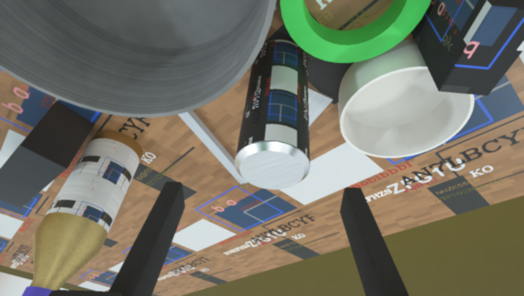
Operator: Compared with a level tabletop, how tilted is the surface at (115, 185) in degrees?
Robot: 90°
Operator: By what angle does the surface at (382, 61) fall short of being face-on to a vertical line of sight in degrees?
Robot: 88°
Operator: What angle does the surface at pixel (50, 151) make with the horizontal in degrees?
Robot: 90°
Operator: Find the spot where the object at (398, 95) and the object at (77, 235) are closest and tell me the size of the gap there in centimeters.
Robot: 26.6 cm
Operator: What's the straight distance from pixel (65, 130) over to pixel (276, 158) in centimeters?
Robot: 28.8 cm
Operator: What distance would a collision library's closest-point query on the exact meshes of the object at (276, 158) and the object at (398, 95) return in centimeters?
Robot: 3.6 cm
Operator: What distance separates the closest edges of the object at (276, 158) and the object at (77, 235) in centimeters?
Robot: 20.2 cm
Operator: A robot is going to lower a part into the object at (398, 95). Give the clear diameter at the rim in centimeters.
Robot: 10.8 cm
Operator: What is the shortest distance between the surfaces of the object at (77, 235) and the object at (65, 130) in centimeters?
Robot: 0.9 cm
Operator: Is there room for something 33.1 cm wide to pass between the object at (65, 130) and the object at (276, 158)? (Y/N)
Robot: N
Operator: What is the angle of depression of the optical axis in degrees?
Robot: 41°
